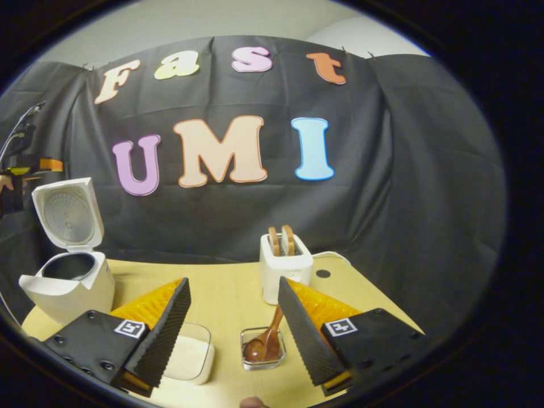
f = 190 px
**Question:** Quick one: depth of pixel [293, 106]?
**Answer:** It's roughly 72.4 cm from the lens.

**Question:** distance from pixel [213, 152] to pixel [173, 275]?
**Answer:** Around 56.7 cm.

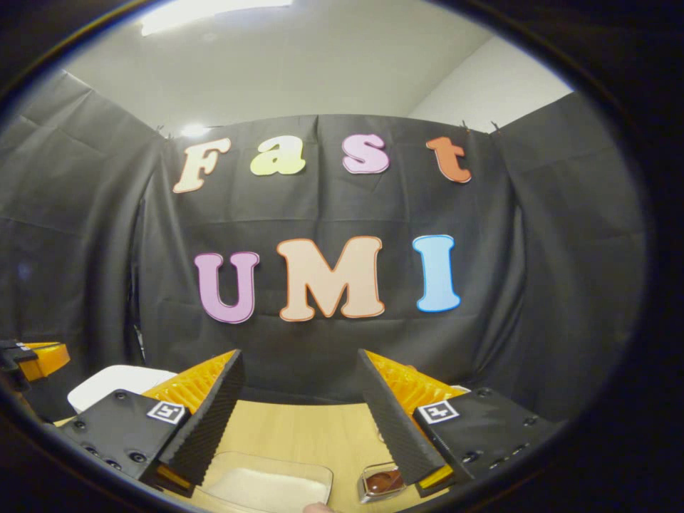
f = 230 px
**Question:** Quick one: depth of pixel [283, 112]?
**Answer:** It's roughly 205.0 cm from the lens.

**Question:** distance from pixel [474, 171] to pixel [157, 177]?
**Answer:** Around 154.7 cm.

